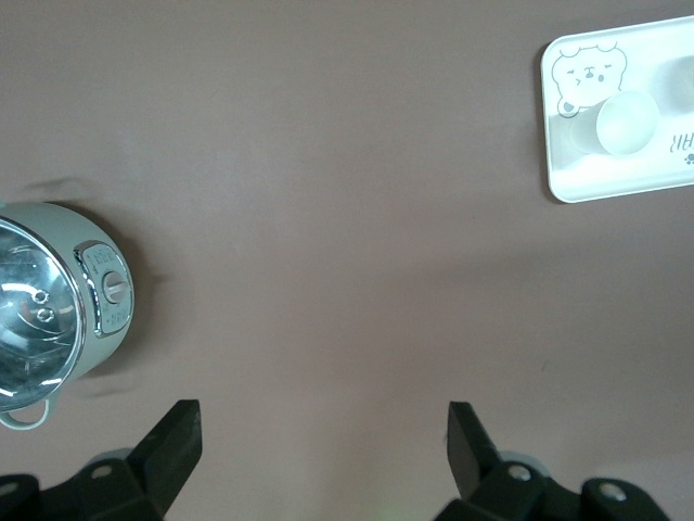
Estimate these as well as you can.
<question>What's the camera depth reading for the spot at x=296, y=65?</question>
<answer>0.561 m.</answer>
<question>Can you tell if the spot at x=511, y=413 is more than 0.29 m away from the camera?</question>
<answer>Yes.</answer>
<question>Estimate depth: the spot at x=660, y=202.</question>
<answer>0.604 m.</answer>
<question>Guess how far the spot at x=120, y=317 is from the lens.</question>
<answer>0.549 m.</answer>
